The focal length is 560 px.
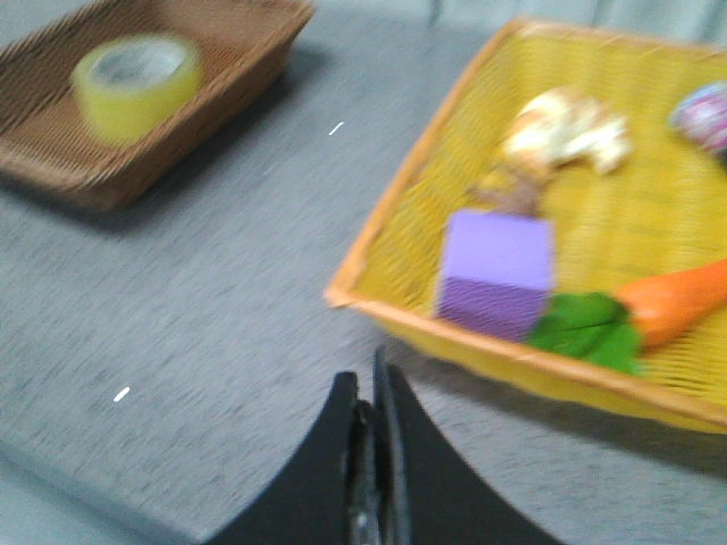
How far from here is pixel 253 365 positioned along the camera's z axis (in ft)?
1.227

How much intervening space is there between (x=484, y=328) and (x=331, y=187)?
8.67 inches

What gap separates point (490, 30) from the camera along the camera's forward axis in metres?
0.710

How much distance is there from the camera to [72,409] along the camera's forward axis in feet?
1.166

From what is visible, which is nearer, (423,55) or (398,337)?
(398,337)

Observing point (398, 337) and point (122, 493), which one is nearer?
point (122, 493)

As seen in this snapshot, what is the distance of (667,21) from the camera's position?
0.614 metres

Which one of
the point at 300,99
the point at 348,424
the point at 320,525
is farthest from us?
the point at 300,99

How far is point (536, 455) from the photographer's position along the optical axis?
1.066 ft

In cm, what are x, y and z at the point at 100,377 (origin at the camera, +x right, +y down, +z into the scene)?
(-17.1, 7.8, 37.1)

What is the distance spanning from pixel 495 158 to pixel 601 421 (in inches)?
10.09

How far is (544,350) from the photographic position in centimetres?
34.9

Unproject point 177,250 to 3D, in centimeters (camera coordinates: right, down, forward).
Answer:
(-14.7, -0.7, 45.3)

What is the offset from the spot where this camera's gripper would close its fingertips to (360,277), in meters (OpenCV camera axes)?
(-0.003, -0.021, 0.219)

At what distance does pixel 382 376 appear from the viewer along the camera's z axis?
0.108 m

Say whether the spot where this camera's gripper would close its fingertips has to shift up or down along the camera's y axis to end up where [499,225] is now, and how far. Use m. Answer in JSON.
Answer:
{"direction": "up", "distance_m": 0.053}

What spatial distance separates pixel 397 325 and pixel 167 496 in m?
0.160

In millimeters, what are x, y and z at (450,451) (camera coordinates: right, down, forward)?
(13, 28, 81)

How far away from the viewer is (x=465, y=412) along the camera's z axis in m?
0.346

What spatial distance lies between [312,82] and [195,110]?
193 mm

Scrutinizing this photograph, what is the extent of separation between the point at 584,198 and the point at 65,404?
1.368 ft

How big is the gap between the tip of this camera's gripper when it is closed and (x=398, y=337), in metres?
0.272

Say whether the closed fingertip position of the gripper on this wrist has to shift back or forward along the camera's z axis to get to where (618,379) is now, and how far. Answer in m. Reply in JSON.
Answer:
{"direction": "forward", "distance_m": 0.159}

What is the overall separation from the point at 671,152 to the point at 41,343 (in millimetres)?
535

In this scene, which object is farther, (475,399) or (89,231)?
(89,231)

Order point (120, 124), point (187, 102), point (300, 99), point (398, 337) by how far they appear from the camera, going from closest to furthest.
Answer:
point (398, 337)
point (187, 102)
point (120, 124)
point (300, 99)

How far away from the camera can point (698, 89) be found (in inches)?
20.02
